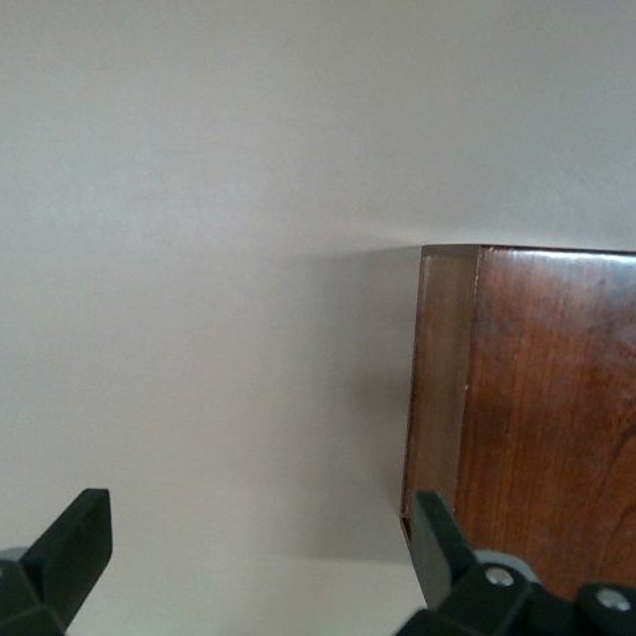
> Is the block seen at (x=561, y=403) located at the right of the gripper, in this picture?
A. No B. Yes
B. Yes
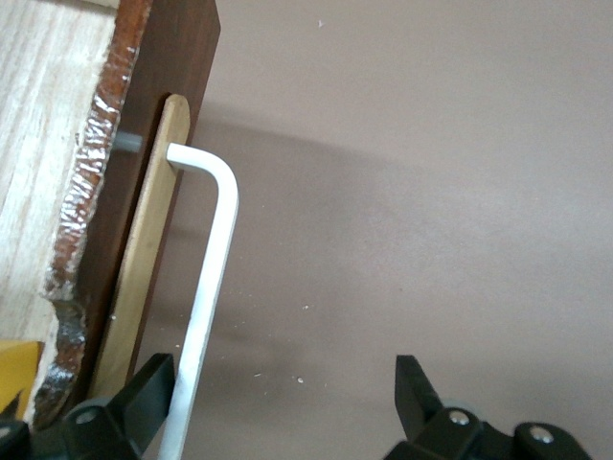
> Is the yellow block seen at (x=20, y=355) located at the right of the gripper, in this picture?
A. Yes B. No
B. No
